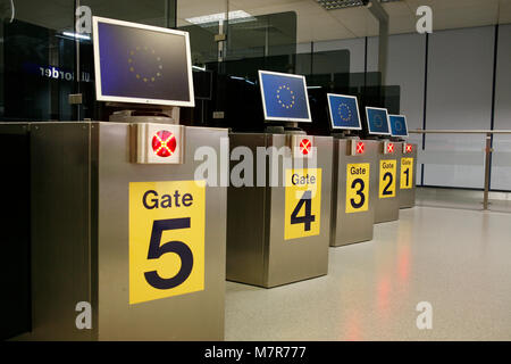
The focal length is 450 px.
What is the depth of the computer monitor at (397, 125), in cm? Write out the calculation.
Opposite edges: (397, 114), (397, 137)
Real size ≈ 30.3 cm
Apparent size = 137 - 114 = 23 px
Depth = focal length × real size / apparent size = 450 × 30.3 / 23 = 592.8 cm
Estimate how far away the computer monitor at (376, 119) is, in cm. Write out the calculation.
Opposite edges: (377, 107), (377, 135)
Real size ≈ 30.3 cm
Apparent size = 135 - 107 = 28 px
Depth = focal length × real size / apparent size = 450 × 30.3 / 28 = 487.0 cm
